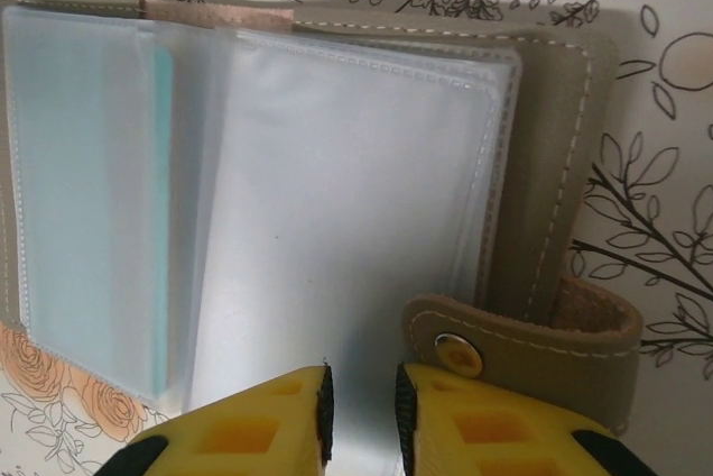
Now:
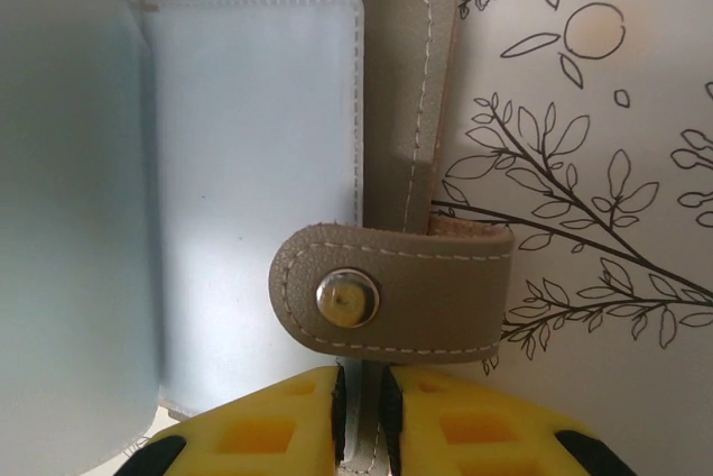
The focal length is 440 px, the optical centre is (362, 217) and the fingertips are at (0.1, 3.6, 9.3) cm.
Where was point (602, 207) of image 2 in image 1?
[683, 242]
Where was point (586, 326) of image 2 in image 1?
[654, 360]
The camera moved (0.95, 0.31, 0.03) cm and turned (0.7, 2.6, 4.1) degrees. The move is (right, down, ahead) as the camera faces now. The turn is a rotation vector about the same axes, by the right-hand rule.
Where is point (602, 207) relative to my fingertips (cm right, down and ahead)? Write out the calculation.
Same point in image 1: (683, 242)
Lens distortion: small
Without the rotation = (683, 242) rotated by (-0.7, -2.6, -4.1) degrees = (655, 225)
Shift in x = 655 - 602 = 53 px
Pixels from centre = 655 - 362 = 293 px
Depth = (focal length × move right - pixels from centre × move ahead) / shift = (440 × 0.95 - 293 × 0.03) / 53 = (418 - 8.79) / 53 = 409.21 / 53 = 7.7 cm
Right of the camera = (x - centre x) × depth / focal length = (602 - 362) × 7.7 / 440 = 4.2 cm
Down from the camera = (y - centre y) × depth / focal length = (207 - 217) × 7.7 / 440 = -0.2 cm
Offset = (right, down, depth) - fingertips = (4.2, -0.2, 7.7) - (0.1, 3.6, 9.3) = (4.1, -3.8, -1.6) cm
Between the fingers? no
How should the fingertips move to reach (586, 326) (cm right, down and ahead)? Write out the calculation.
Same point in image 1: (654, 360)
Lens distortion: small
Without the rotation = (654, 360) rotated by (-0.7, -2.6, -4.1) degrees = (636, 342)
Shift in x = 636 - 586 = 50 px
Pixels from centre = 636 - 362 = 274 px
Depth = (focal length × move right - pixels from centre × move ahead) / shift = (440 × 0.95 - 274 × 0.03) / 50 = (418 - 8.22) / 50 = 409.78 / 50 = 8.2 cm
Right of the camera = (x - centre x) × depth / focal length = (586 - 362) × 8.2 / 440 = 4.2 cm
Down from the camera = (y - centre y) × depth / focal length = (326 - 217) × 8.2 / 440 = 2.0 cm
Offset = (right, down, depth) - fingertips = (4.2, 2.0, 8.2) - (0.1, 3.6, 9.3) = (4.1, -1.6, -1.1) cm
Between the fingers? maybe
